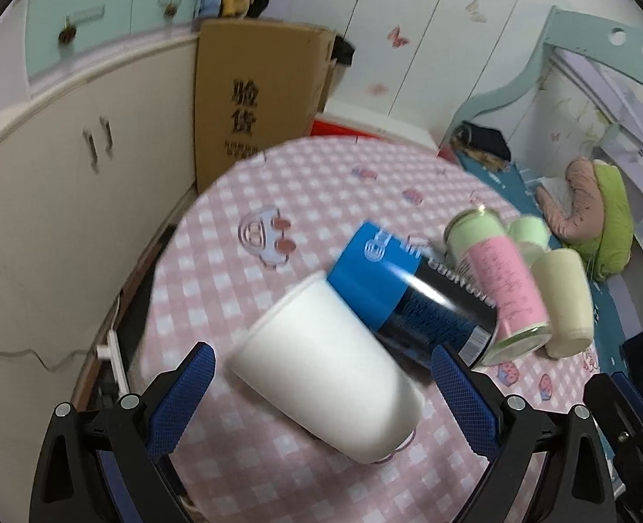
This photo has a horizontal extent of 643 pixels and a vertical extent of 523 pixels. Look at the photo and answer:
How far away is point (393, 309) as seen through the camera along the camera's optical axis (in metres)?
0.15

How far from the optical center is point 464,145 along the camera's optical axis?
1255 mm

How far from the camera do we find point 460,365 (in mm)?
88

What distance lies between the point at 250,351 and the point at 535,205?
1711mm

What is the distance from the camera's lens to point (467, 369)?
8.4cm

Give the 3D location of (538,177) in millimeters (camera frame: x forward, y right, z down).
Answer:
(1352, 1468, -582)

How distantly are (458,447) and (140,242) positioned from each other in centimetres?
105.9

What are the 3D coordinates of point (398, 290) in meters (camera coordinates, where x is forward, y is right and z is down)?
(0.148, 0.043, 0.016)

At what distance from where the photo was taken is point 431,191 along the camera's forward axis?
0.34 metres

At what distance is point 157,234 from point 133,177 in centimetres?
32.3

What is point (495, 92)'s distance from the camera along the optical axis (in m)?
1.14

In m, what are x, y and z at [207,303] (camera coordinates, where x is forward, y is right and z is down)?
(0.177, -0.080, 0.029)

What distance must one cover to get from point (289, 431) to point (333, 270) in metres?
0.10

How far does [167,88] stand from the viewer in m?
0.66

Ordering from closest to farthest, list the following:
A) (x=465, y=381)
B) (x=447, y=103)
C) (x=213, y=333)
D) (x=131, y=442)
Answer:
(x=131, y=442) < (x=465, y=381) < (x=213, y=333) < (x=447, y=103)

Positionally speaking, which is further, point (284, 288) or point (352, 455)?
point (284, 288)

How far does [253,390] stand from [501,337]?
0.17m

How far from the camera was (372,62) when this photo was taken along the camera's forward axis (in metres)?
1.21

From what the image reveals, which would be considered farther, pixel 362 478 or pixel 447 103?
pixel 447 103

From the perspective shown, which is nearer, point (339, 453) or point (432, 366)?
point (432, 366)

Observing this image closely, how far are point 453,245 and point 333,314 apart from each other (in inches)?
6.64

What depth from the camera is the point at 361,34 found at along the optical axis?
1.08 meters

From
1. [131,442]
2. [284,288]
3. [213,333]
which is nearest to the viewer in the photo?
[131,442]
